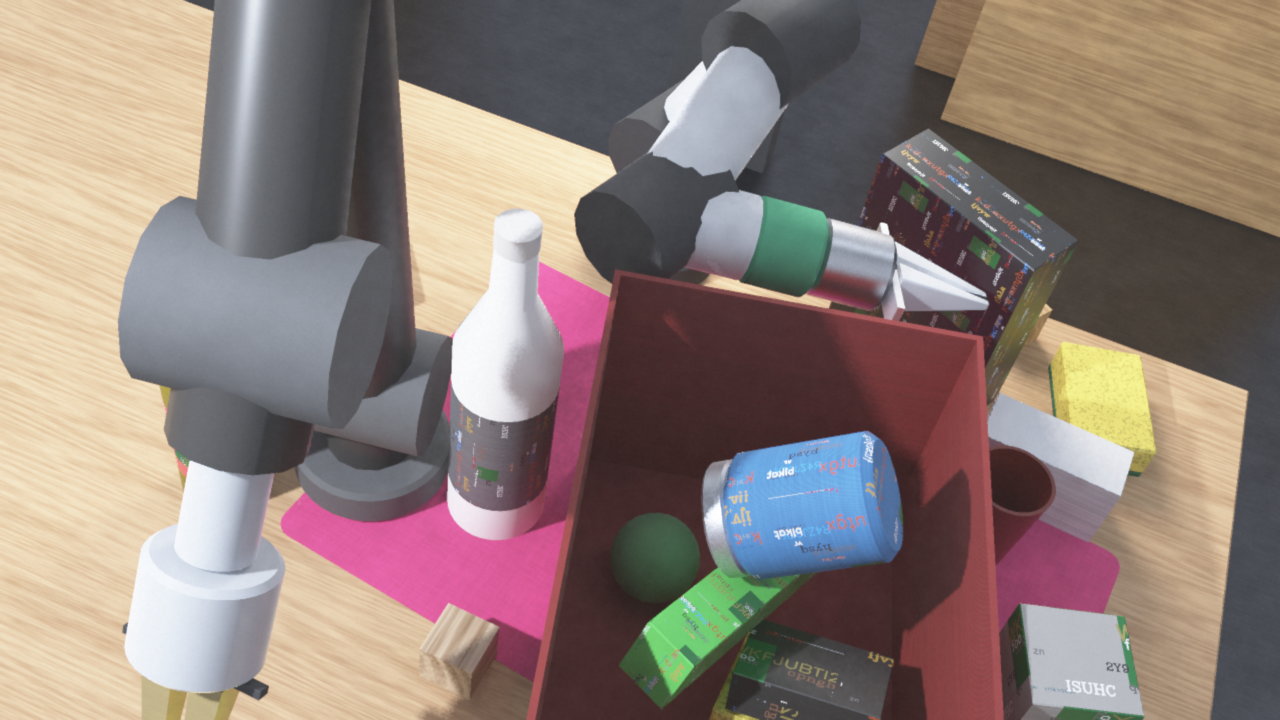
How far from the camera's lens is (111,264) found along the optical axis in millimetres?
1169

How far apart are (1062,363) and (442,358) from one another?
21.99 inches

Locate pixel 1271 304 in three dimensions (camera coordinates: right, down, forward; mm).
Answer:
(1200, -105, 2563)

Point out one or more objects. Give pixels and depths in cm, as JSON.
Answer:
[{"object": "sponge", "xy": [1104, 398], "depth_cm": 116.7}, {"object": "block", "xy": [458, 651], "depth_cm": 93.0}]

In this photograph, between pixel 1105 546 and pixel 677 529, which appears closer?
pixel 677 529

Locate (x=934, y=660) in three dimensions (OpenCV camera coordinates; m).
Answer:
(0.195, 0.199, 0.894)

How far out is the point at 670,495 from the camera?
1.083m

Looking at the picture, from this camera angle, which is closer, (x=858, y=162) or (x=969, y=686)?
(x=969, y=686)

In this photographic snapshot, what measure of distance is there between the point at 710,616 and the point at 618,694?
0.165 m

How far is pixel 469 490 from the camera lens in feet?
3.272

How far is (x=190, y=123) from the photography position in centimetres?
129.6

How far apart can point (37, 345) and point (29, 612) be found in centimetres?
25.0

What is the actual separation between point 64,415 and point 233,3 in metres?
0.570

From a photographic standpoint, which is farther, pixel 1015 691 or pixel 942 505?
pixel 942 505

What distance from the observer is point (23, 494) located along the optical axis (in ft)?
3.322

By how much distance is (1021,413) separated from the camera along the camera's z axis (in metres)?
1.100

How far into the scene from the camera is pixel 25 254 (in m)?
1.164

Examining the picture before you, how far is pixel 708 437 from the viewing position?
1.054 m
